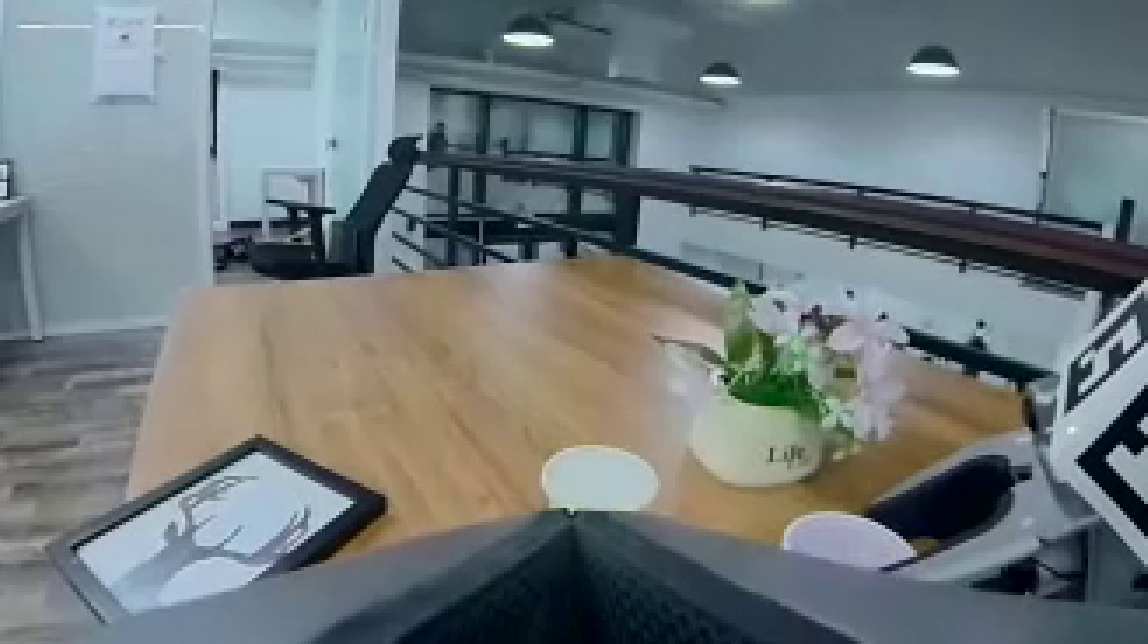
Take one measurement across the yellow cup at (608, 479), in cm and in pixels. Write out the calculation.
Actual span ≈ 7.7 cm
Endpoints: (540, 479), (656, 479)
Span in pixels = 656 − 540 = 116 px
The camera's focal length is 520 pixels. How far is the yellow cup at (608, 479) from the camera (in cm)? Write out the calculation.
Distance = focal length × actual span / span in pixels = 520 × 7.7 / 116 = 34.5 cm
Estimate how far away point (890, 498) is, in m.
0.267
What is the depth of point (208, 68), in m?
2.440
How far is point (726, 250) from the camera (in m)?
7.595
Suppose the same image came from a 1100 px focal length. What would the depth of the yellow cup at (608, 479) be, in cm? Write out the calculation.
Distance = focal length × actual span / span in pixels = 1100 × 7.7 / 116 = 73.0 cm
